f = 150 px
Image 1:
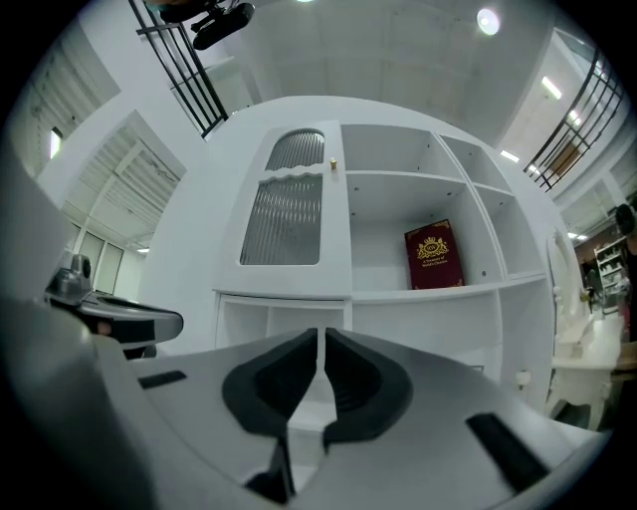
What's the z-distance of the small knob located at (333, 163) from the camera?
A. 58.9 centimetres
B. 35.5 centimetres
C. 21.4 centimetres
B
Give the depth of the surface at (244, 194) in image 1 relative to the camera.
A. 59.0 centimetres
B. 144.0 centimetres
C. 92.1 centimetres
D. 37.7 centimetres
D
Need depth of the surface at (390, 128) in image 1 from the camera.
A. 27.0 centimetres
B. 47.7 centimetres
B
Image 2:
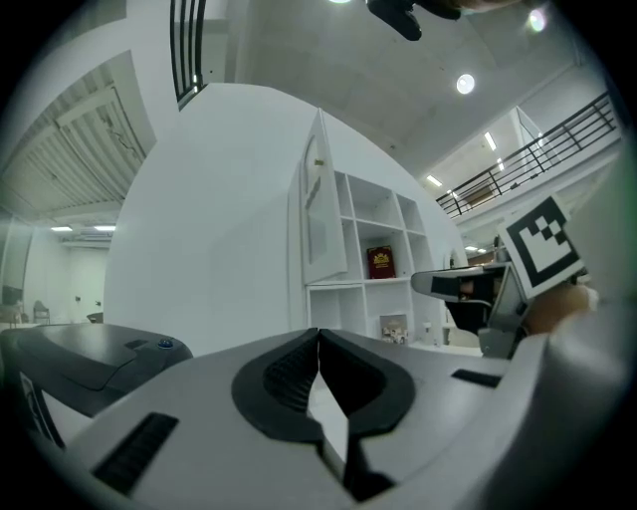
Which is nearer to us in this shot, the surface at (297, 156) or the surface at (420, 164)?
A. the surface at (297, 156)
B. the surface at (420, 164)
A
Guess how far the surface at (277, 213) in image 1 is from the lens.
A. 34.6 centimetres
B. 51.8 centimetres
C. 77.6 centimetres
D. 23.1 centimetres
A
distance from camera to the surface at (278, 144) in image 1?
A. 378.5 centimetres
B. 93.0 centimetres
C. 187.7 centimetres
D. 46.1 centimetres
D
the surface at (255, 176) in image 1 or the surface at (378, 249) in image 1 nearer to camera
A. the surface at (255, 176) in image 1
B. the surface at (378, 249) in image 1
A
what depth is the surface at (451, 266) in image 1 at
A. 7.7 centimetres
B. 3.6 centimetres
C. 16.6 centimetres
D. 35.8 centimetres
D
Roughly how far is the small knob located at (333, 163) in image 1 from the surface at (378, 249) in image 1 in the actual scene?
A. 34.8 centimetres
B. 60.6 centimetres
A
